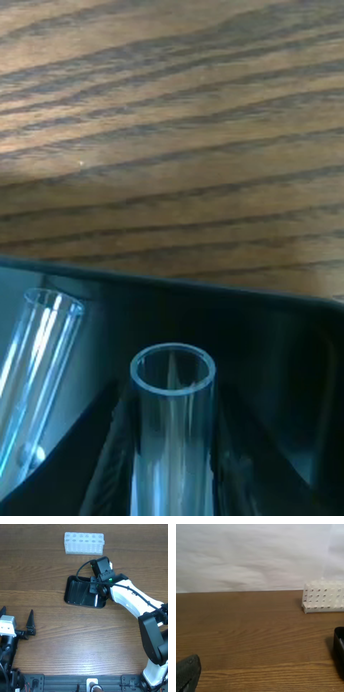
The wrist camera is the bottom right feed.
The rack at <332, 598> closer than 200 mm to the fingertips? no
